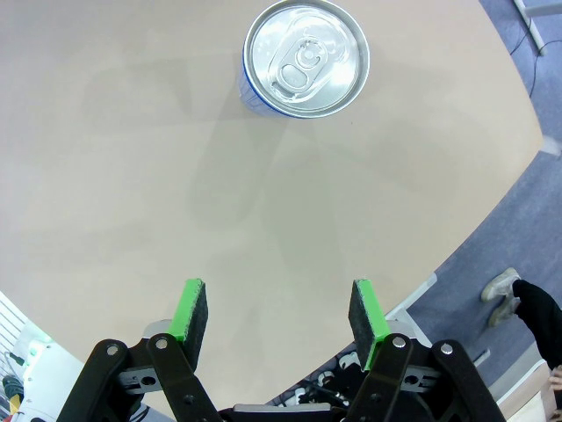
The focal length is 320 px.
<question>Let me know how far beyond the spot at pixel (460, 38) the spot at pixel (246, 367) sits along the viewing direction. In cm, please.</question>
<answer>7.8 cm</answer>
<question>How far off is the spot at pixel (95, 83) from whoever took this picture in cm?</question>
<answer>21.2 cm</answer>
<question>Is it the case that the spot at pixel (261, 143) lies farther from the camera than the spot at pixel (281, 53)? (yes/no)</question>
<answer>Yes</answer>
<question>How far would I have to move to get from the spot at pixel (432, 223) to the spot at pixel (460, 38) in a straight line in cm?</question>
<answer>19.4 cm</answer>
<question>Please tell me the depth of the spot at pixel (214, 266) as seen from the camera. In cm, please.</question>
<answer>27.8 cm</answer>
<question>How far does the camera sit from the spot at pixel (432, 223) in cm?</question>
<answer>30.0 cm</answer>
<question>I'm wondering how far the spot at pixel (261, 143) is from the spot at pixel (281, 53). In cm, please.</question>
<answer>13.7 cm</answer>
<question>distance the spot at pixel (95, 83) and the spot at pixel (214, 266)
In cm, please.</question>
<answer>19.2 cm</answer>
